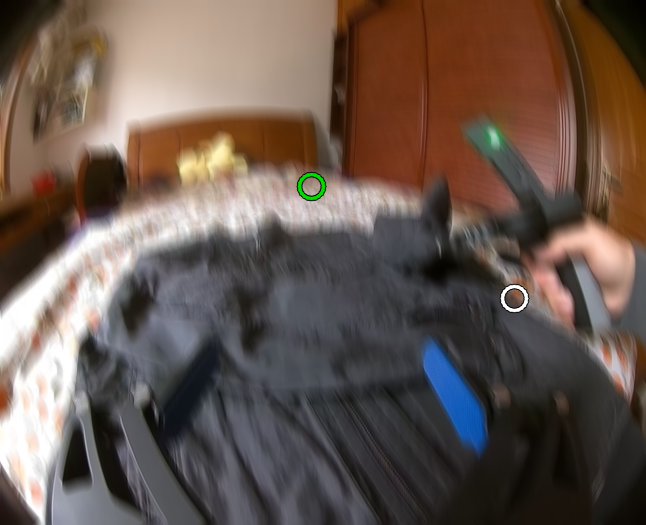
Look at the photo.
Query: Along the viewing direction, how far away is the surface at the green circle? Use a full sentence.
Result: The depth of the surface at the green circle is 1.35 meters.
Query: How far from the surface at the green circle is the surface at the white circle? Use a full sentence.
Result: The distance of the surface at the white circle from the surface at the green circle is about 1.21 meters.
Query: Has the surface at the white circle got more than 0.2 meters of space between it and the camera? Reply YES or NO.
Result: YES
